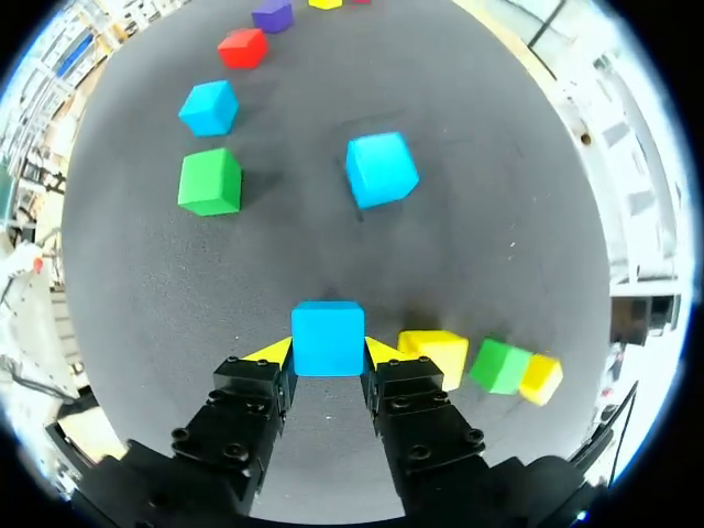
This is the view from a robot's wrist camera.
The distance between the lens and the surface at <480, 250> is 13.9cm.
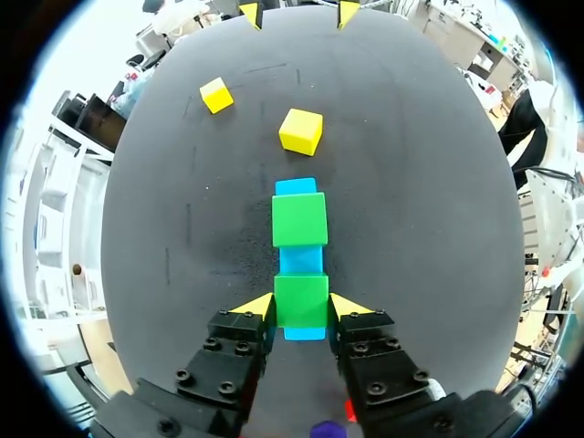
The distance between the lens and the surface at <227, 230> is 17.1cm.
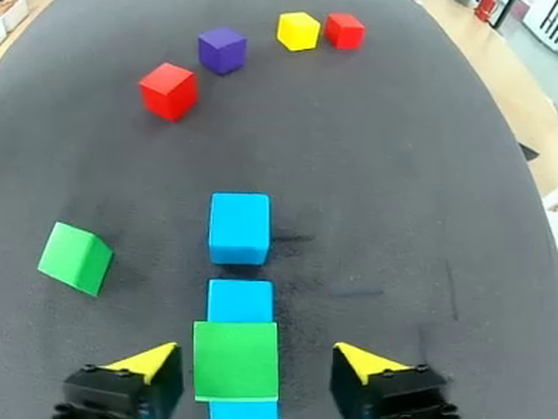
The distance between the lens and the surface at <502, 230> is 21.4cm.
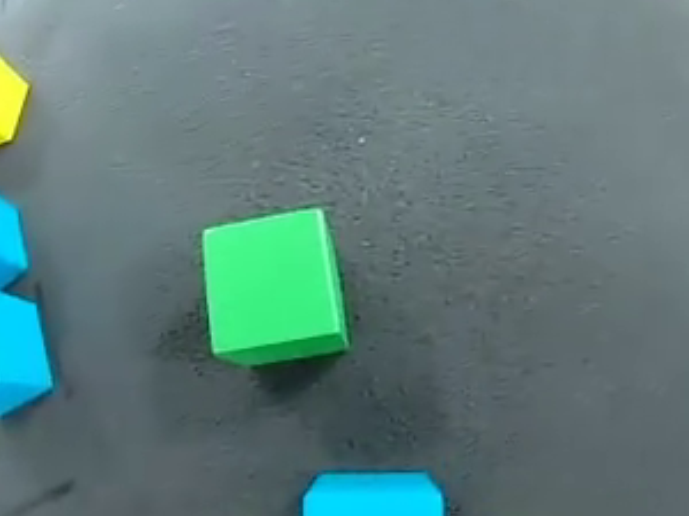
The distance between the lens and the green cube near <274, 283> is 10.7cm.
